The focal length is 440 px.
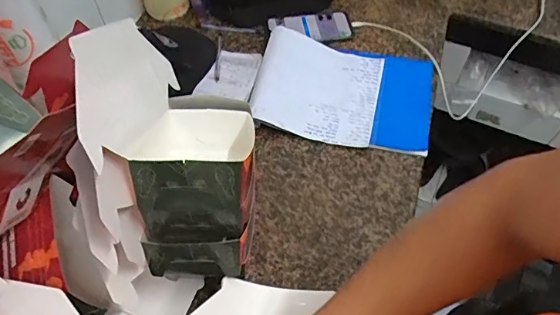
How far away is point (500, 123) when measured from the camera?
3.574 feet

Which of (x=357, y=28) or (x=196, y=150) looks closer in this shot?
(x=196, y=150)

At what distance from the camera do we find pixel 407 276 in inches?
16.26

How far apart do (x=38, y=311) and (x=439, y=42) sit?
2.609 feet

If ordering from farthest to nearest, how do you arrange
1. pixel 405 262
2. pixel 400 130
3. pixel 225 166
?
pixel 400 130, pixel 225 166, pixel 405 262

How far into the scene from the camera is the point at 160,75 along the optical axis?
615 mm

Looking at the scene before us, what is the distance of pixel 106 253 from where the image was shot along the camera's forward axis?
1.517 ft

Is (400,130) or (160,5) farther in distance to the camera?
(160,5)

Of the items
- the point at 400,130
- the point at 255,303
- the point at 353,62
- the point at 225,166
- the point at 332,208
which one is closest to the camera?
the point at 225,166

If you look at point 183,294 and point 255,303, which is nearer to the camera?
point 255,303

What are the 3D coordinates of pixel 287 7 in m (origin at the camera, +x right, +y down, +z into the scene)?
(0.015, -0.306, 0.896)

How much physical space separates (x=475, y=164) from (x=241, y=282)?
111.9 cm

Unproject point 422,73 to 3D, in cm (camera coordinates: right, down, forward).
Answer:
(25.8, -15.2, 79.7)

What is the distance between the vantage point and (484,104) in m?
1.06

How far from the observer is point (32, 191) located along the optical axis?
486 mm

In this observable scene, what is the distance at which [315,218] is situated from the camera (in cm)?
65.9

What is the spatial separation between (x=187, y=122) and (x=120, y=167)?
17.3 centimetres

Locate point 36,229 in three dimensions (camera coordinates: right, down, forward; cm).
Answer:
(-28.6, 8.5, 51.6)

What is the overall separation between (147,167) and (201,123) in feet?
0.56

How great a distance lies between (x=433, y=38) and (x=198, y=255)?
623 mm

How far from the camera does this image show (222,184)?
1.523ft

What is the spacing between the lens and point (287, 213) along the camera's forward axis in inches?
26.21

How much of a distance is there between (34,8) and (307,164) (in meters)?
0.43
